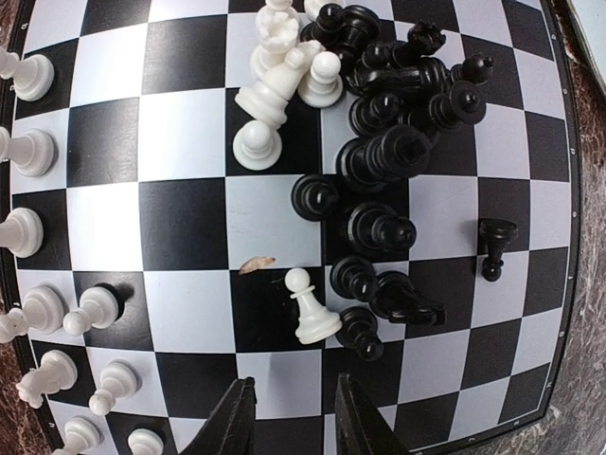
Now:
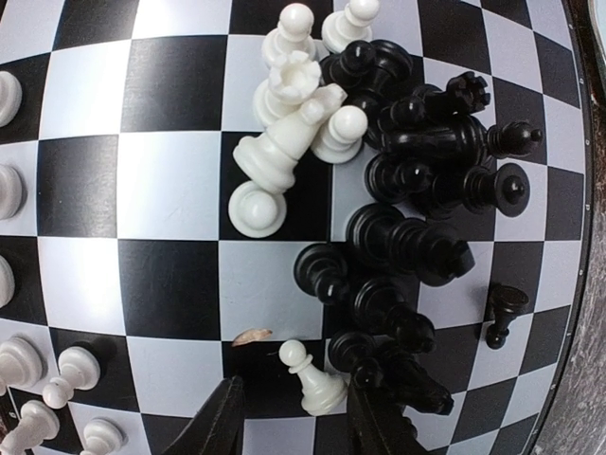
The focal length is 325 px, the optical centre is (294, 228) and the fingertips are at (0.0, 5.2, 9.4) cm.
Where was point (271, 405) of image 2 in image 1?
[278, 336]
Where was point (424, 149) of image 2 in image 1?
[392, 82]
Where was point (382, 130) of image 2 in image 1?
[356, 72]
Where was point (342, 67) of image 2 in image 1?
[320, 27]
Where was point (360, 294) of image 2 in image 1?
[352, 216]
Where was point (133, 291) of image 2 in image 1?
[150, 228]
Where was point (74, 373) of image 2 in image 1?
[94, 307]
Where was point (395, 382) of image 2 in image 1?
[391, 306]
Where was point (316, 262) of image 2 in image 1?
[309, 185]
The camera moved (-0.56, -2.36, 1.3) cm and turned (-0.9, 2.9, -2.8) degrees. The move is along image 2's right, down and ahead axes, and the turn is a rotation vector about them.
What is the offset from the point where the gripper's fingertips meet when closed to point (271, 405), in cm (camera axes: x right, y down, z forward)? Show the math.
Same point in image 1: (278, 336)
Lens distortion: too large to triangulate
Estimated depth: about 9.9 cm
Right of the camera: about -0.8 cm
Down from the camera: about 6.0 cm
Offset = (right, down, depth) - fingertips = (-0.8, 6.0, 9.9) - (0.0, 5.2, 9.4) = (-0.8, 0.8, 0.5) cm
Between the fingers? maybe
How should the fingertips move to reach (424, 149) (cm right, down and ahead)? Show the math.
Same point in image 1: (392, 82)
Lens distortion: too large to triangulate
Estimated depth: about 7.6 cm
Right of the camera: about 3.3 cm
Down from the camera: about -2.0 cm
Offset = (right, down, depth) - fingertips = (3.3, -2.0, 7.6) - (0.0, 5.2, 9.4) = (3.3, -7.2, -1.8) cm
Between the fingers? no
